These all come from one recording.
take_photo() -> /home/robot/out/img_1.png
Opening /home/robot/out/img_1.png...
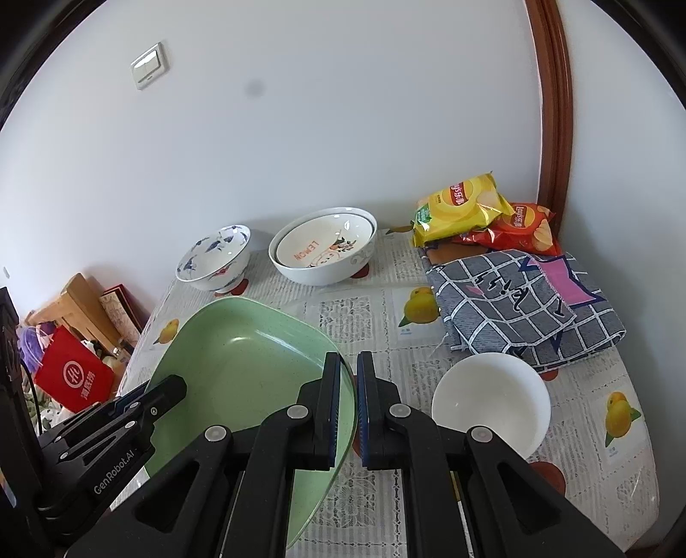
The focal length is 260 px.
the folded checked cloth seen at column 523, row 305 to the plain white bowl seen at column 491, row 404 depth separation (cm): 6
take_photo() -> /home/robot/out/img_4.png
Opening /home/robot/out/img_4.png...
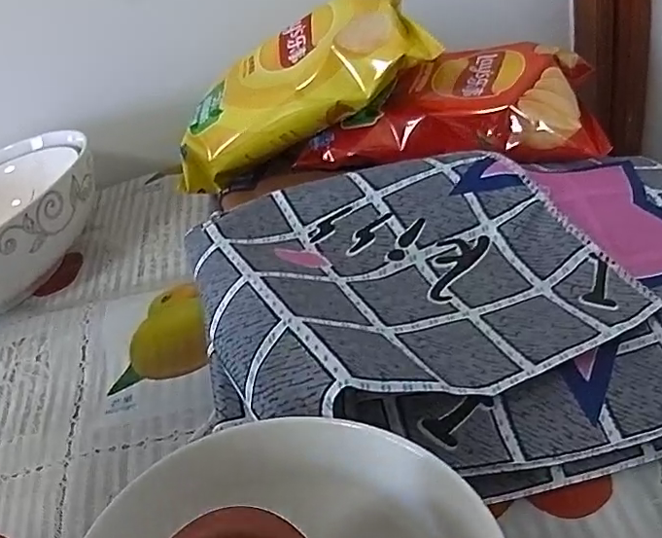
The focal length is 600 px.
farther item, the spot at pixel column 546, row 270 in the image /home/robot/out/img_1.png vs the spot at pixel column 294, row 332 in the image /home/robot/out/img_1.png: spot at pixel column 546, row 270 in the image /home/robot/out/img_1.png
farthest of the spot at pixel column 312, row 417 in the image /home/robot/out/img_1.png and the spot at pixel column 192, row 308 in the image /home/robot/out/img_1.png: spot at pixel column 192, row 308 in the image /home/robot/out/img_1.png
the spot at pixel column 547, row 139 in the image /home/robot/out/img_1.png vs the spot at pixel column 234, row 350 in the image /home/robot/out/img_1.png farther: spot at pixel column 547, row 139 in the image /home/robot/out/img_1.png
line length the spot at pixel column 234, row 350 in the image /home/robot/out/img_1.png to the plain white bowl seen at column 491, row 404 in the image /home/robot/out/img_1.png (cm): 26
